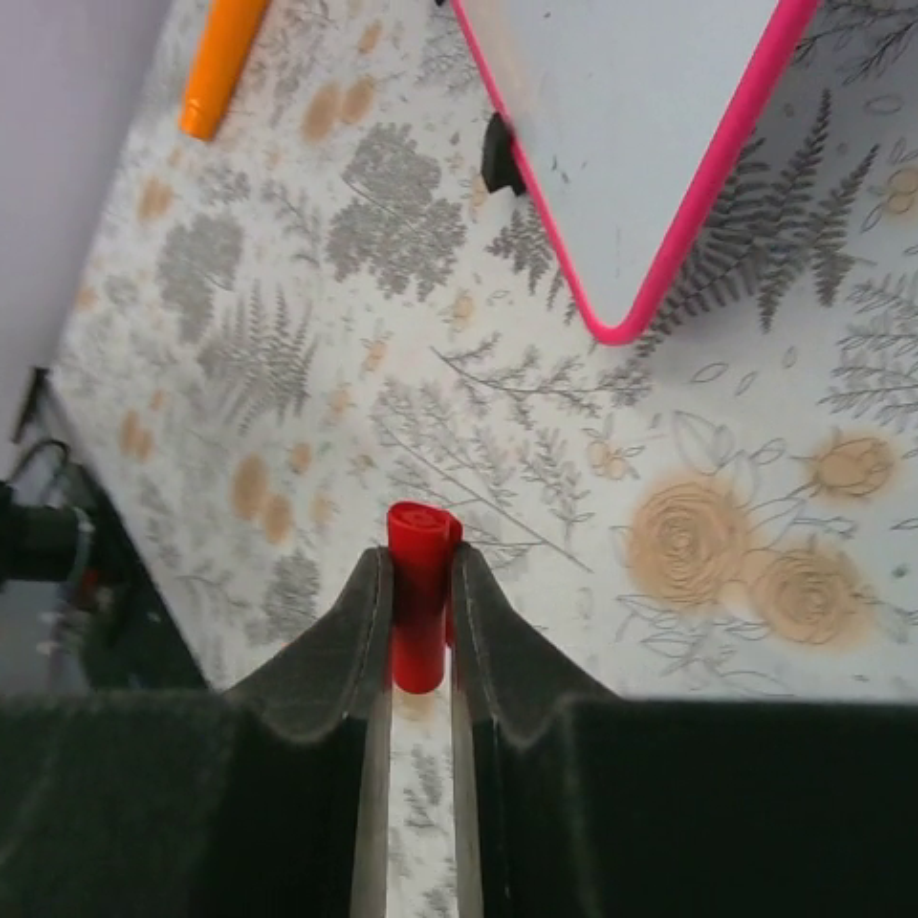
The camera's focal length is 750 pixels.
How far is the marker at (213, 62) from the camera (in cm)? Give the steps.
Actual size ≈ 3.2 cm
Endpoints: (198, 56), (240, 72)
Size in the image = √((240 - 198)² + (72 - 56)²) = 45 px
Distance from the camera = focal length × actual size / size in the image = 750 × 3.2 / 45 = 53.3 cm
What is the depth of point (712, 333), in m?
0.251
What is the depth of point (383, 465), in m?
0.368
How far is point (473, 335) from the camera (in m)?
0.335
